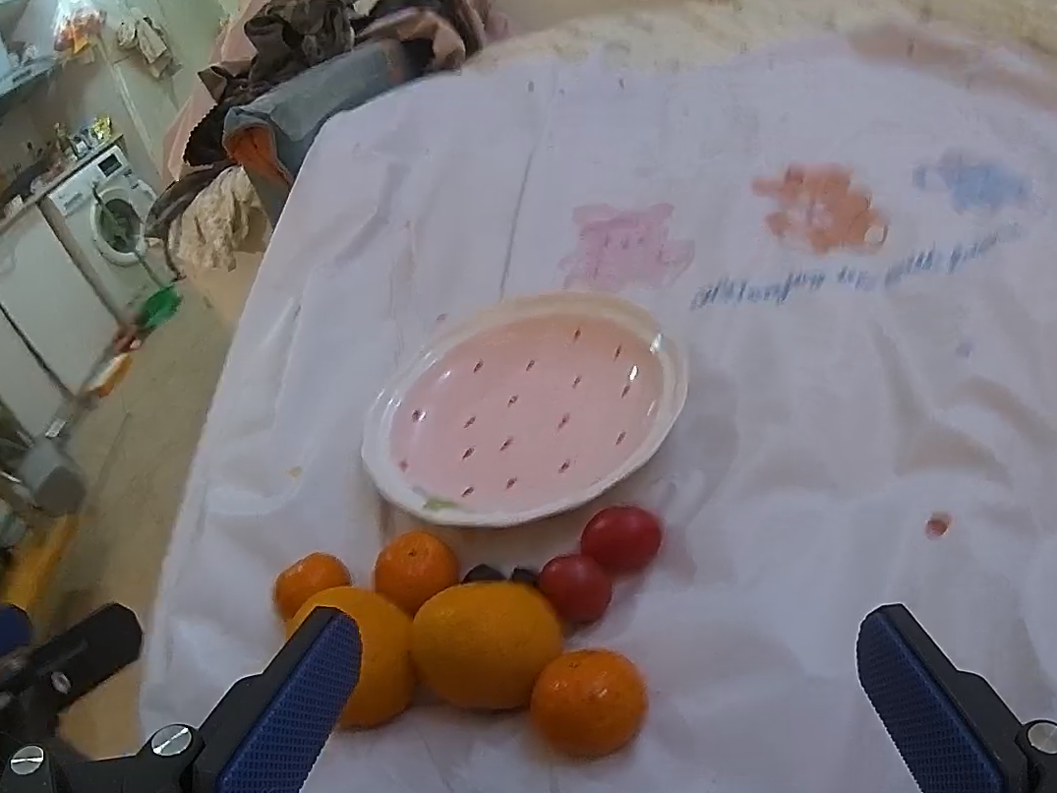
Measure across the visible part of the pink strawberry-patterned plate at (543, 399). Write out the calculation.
True size ~ 19.5 cm
Edges: (372, 480), (674, 344)
Apparent size = sqrt((674 - 372)**2 + (480 - 344)**2) = 331 px
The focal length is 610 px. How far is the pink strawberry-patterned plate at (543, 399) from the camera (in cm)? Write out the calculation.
Depth = focal length * true size / apparent size = 610 * 19.5 / 331 = 35.9 cm
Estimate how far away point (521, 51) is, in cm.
92.7
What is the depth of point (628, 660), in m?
0.222
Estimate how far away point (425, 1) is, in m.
1.101
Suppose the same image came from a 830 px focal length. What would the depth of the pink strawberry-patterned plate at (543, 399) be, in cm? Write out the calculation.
Depth = focal length * true size / apparent size = 830 * 19.5 / 331 = 48.9 cm
